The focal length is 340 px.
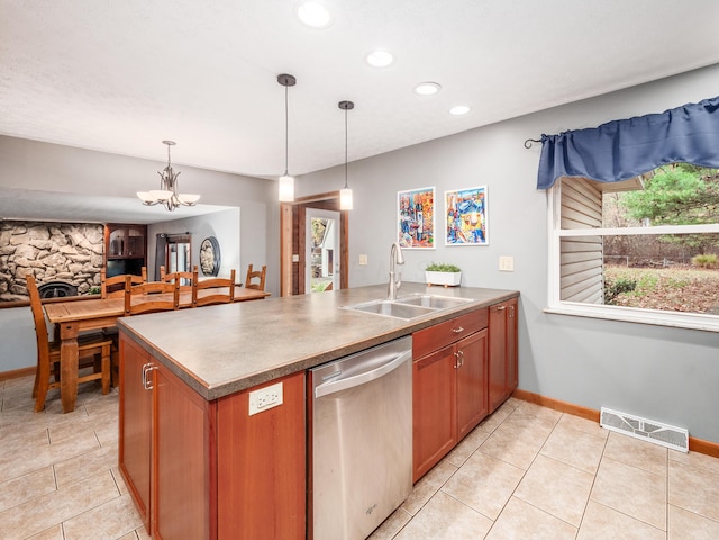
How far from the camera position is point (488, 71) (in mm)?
2055

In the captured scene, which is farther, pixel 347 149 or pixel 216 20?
pixel 347 149

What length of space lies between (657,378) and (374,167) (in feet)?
9.78

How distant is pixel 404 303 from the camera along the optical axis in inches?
98.3

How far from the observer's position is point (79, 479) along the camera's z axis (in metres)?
1.86

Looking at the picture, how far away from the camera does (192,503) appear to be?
1.06 metres

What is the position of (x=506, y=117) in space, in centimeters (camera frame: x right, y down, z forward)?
(118, -123, 274)

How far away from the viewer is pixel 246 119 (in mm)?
2760

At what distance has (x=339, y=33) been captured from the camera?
5.51 feet

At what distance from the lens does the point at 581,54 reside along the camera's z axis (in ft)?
6.18

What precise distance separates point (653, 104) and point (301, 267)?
13.8 feet

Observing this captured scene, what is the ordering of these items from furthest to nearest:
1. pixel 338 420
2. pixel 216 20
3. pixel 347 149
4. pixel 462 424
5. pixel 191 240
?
pixel 191 240
pixel 347 149
pixel 462 424
pixel 216 20
pixel 338 420

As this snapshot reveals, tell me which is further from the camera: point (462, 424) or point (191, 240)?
point (191, 240)

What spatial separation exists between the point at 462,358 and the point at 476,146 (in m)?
1.89

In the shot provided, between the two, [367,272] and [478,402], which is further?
[367,272]

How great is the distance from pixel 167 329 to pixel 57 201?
3.52m

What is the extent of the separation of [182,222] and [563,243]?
605cm

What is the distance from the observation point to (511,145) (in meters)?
2.77

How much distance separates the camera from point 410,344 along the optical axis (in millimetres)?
1620

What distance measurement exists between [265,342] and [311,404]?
1.05ft

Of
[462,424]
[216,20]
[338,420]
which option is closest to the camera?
[338,420]

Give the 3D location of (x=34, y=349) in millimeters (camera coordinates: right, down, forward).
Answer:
(-3235, 788, 3387)

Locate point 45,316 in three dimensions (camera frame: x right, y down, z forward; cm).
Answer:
(-283, 42, 307)
